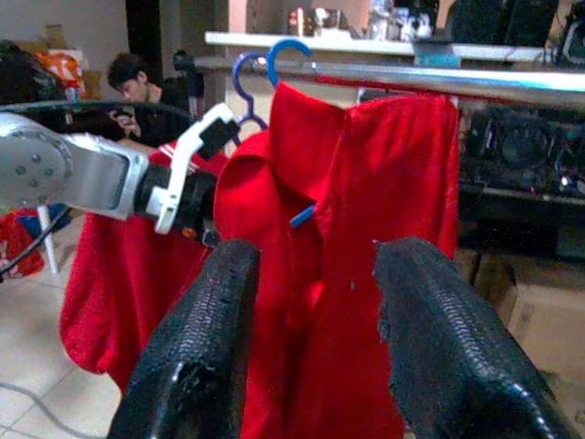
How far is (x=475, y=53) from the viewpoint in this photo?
104.3 cm

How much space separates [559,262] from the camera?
37.60 inches

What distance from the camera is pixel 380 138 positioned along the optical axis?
347 millimetres

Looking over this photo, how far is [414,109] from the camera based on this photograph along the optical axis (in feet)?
1.133

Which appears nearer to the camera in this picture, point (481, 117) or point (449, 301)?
point (449, 301)

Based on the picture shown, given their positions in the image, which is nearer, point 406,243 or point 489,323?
point 489,323

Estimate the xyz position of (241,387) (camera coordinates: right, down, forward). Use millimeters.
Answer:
(-9, 31, 69)

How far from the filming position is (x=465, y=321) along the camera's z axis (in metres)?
0.063

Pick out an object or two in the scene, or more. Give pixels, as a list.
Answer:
- person [133, 78]

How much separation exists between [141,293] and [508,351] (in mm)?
405

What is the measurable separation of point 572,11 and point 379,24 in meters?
0.519

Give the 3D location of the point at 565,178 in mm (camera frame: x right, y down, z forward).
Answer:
(576, -87, 792)

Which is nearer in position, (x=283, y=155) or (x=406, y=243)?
(x=406, y=243)

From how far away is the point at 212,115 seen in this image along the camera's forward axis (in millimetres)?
315

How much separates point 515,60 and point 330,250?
1003 mm

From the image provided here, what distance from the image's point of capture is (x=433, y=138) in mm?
346

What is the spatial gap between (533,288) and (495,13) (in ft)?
2.414

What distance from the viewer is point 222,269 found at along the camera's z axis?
77 mm
